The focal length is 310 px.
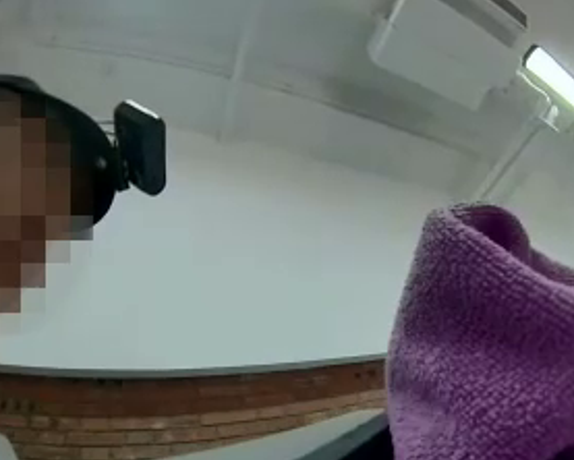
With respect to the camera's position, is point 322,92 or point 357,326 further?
point 322,92

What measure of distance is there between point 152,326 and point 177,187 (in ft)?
2.82

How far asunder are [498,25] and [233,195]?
193.6 centimetres

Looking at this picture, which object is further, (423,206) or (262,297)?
(423,206)

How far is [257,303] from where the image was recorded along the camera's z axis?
1.54 m

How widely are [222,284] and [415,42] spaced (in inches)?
64.78

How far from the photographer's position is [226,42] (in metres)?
2.05

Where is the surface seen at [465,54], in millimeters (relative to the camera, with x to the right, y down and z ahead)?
(971, -1108, 1576)

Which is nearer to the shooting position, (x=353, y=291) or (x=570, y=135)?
(x=353, y=291)

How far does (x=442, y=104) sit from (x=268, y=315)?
212.8cm

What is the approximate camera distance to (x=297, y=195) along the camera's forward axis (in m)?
2.15

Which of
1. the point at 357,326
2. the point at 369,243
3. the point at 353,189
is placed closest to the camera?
the point at 357,326

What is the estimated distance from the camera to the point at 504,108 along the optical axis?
7.514 feet

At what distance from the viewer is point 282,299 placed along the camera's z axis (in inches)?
62.38

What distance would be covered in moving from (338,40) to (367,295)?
1.71 meters

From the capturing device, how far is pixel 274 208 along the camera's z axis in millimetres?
2011

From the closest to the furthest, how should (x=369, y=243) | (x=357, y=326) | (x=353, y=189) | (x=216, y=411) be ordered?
(x=216, y=411)
(x=357, y=326)
(x=369, y=243)
(x=353, y=189)

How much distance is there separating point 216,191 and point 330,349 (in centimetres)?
113.8

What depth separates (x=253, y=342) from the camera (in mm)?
1404

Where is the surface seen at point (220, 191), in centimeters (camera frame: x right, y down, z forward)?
(-39.9, -22.7, 201.8)

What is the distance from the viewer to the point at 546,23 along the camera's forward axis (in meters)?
1.79

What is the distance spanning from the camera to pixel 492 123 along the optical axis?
2389 millimetres

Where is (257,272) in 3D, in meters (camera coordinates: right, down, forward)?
(-0.149, 0.211, 1.668)
